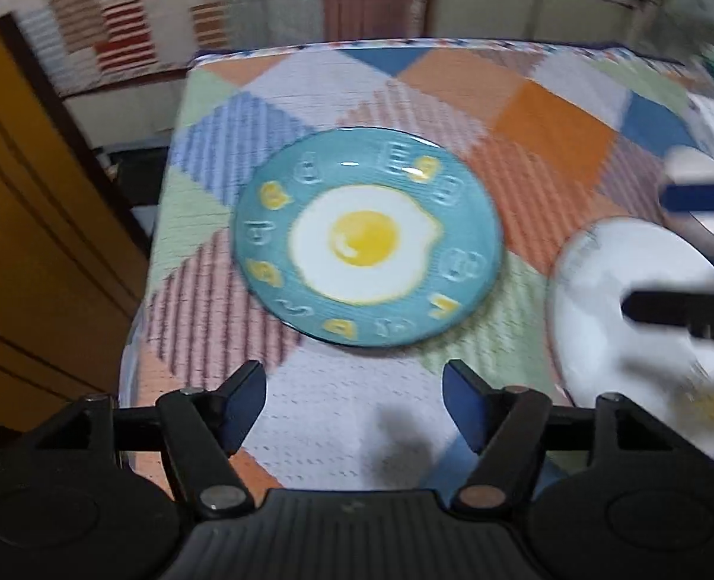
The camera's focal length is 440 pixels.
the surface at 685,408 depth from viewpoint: 250mm.
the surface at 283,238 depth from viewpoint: 335mm.
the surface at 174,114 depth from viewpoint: 1291mm.
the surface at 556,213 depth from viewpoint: 363mm.
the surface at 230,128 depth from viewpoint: 406mm.
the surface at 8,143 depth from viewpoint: 330mm.
